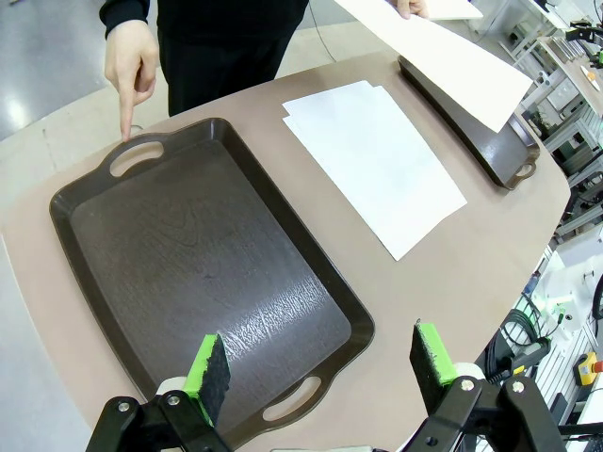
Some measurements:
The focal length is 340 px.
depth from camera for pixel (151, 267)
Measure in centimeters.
about 39.3 cm
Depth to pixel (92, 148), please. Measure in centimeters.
about 135.8 cm
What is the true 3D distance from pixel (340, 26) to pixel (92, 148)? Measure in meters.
about 1.884 m
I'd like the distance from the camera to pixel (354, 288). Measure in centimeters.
about 46.8 cm
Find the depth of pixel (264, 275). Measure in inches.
about 17.0 in
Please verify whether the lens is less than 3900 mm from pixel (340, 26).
yes
